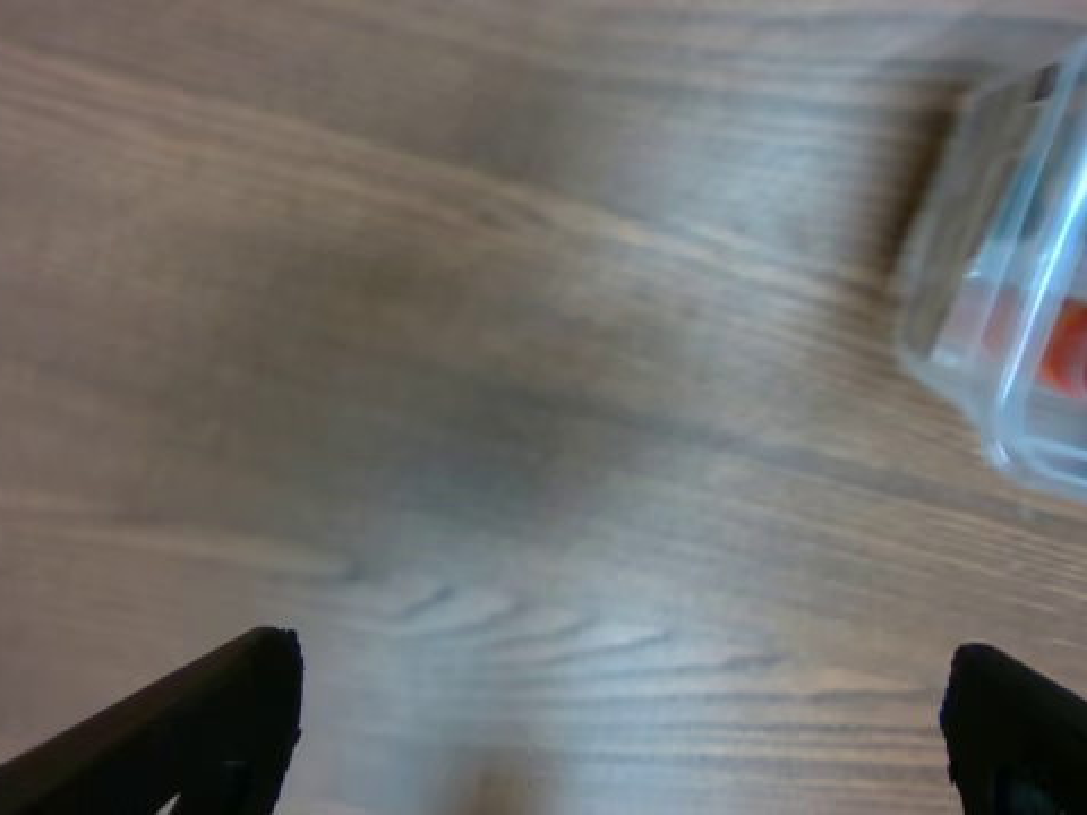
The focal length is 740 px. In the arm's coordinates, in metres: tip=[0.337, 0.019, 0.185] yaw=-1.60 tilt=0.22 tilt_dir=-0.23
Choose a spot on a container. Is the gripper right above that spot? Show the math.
Container: at (997, 259)
Where the gripper would land: (596, 378)
Error right in the picture ≈ 0.109 m
Error up in the picture ≈ 0.050 m
Picture right, in the arm's axes = (cos(yaw), sin(yaw)) = (cos(-1.60), sin(-1.60)) = (-0.029, -1.000)
Picture up, in the arm's axes = (-sin(yaw), cos(yaw)) = (1.000, -0.029)
Move = error right * picture right + error up * picture up = 0.109 * (-0.029, -1.000) + 0.050 * (1.000, -0.029) = (0.047, -0.110) m
Goal = tip + move = (0.337, 0.019) + (0.047, -0.110) = (0.384, -0.091) m
Distance to move = sqrt(0.047^2 + (-0.110)^2) = 0.120 m
Lined up (within 0.02 m)? 0.120 >= 0.02, so no
